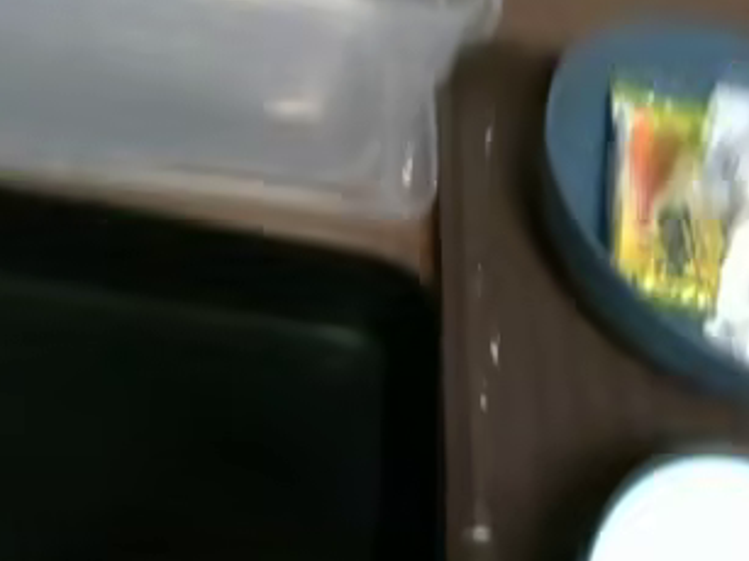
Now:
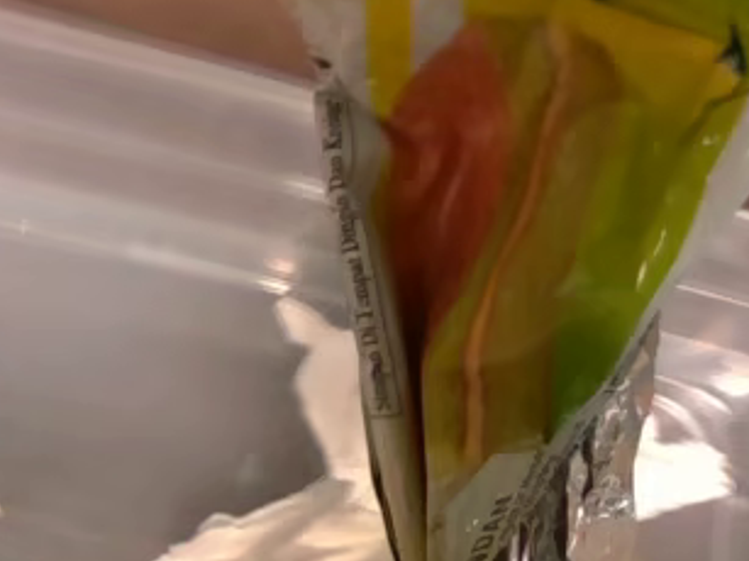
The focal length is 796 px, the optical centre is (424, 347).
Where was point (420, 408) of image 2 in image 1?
moved
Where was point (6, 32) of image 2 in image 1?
out of view
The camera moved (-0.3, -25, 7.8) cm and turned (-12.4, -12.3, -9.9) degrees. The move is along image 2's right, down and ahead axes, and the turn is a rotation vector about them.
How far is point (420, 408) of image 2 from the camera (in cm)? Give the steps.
In image 1: it moved, so can't triangulate
Estimated depth ~ 8.4 cm
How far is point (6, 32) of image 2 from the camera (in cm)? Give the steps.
In image 1: out of view, so can't triangulate
Estimated depth ~ 26.1 cm
